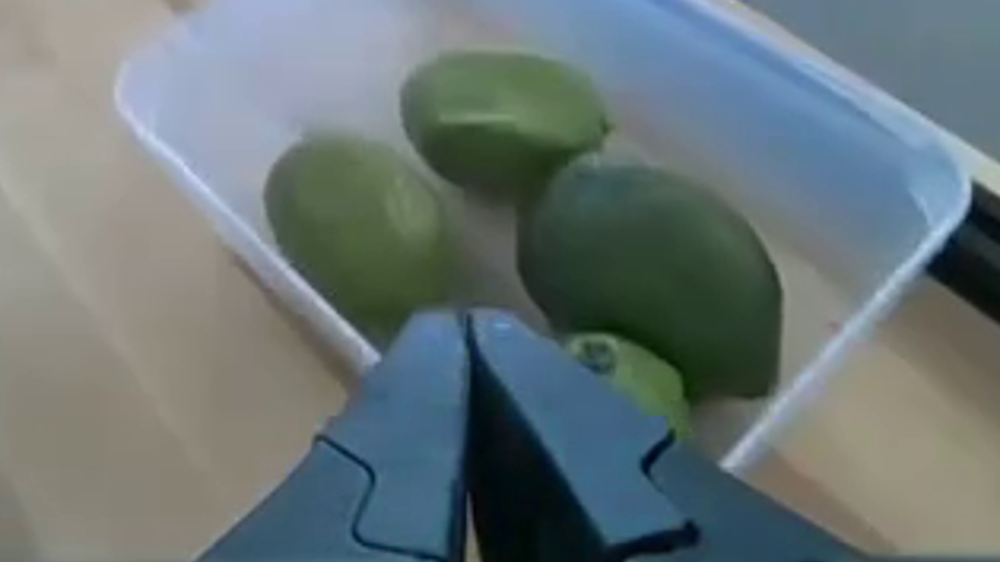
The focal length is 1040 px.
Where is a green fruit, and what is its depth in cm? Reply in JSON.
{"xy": [649, 268], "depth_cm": 24.5}
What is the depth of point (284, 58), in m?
0.316
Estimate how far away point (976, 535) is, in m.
0.241
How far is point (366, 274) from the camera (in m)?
0.268
